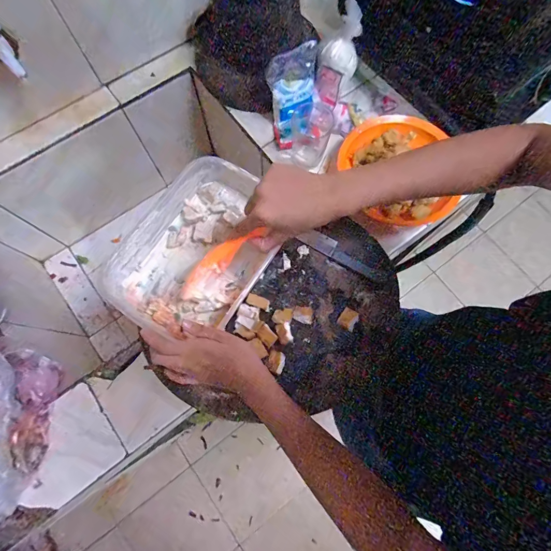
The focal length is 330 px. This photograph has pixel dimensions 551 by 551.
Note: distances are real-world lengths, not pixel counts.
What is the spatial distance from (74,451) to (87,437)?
2.3 cm

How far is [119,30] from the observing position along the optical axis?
0.60 m

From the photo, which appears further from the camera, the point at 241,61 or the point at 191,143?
the point at 191,143

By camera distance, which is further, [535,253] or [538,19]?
[535,253]

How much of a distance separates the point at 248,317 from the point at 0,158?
56.4 cm

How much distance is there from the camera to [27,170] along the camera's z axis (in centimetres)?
63.2

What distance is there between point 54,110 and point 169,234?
0.38m

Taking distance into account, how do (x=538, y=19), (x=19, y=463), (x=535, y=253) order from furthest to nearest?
1. (x=535, y=253)
2. (x=538, y=19)
3. (x=19, y=463)

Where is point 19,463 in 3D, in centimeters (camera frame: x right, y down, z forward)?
(-33.2, 24.4, 42.5)

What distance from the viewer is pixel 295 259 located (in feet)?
1.62

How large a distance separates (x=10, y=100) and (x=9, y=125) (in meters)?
0.04

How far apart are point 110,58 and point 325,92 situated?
0.41m

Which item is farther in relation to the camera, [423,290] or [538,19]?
[423,290]

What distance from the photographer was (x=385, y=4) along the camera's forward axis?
613mm

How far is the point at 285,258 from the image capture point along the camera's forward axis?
0.49m

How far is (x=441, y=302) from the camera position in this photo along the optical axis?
1360 mm

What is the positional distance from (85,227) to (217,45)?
0.54m

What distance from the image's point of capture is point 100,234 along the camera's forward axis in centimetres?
85.7

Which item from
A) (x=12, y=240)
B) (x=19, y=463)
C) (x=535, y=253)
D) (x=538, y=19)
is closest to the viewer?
(x=19, y=463)

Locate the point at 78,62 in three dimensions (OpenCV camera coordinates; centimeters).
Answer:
(-35.3, -38.2, 58.6)

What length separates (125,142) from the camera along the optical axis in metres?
0.72

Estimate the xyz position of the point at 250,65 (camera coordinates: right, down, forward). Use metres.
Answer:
(-0.042, -0.356, 0.554)

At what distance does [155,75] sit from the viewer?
2.135 feet
